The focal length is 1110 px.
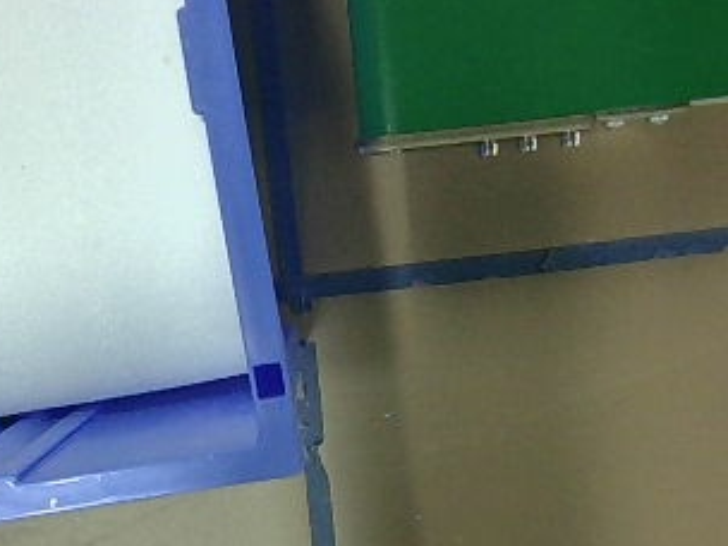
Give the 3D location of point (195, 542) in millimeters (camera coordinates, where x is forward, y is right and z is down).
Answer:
(463, -72, 115)

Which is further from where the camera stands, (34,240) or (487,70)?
(34,240)

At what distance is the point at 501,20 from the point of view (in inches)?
15.38

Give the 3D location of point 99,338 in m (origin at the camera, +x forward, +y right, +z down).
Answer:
(0.424, -0.103, 0.025)

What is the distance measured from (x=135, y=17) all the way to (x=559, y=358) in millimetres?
217

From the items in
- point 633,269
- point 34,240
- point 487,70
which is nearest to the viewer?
point 487,70

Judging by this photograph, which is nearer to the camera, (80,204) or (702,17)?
(702,17)

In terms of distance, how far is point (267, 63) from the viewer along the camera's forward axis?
18.01 inches

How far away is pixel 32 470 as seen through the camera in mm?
339

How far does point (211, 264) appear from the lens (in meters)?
0.425

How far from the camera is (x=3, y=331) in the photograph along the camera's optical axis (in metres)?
0.422

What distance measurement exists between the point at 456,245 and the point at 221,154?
0.530 feet

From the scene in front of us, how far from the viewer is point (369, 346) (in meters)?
0.463

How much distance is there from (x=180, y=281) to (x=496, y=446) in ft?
0.493

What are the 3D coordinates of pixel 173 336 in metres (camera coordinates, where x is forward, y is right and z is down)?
(0.425, -0.074, 0.024)

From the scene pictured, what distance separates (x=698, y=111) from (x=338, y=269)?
0.157 meters

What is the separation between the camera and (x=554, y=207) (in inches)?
18.24

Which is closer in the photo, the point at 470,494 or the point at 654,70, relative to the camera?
the point at 654,70

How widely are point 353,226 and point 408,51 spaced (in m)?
0.093

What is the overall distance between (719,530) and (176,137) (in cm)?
27.6

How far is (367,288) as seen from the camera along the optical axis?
0.462 m

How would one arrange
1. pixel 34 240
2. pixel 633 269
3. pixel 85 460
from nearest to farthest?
1. pixel 85 460
2. pixel 34 240
3. pixel 633 269

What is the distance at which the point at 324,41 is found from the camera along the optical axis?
1.503ft
